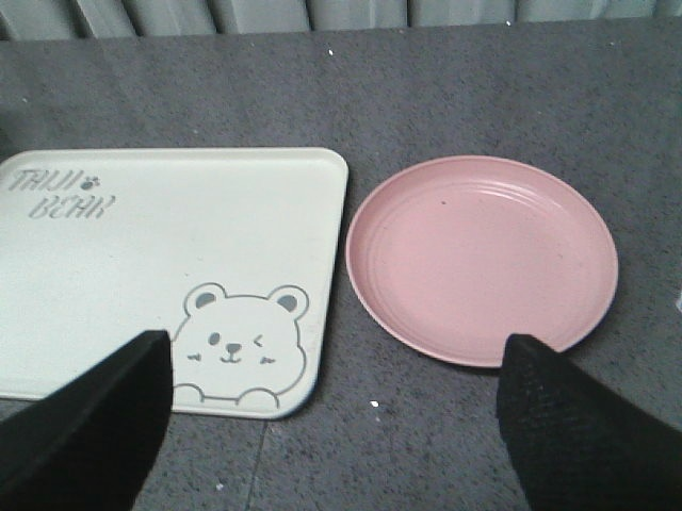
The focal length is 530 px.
The round pink plate width? Close to 19.7 centimetres.
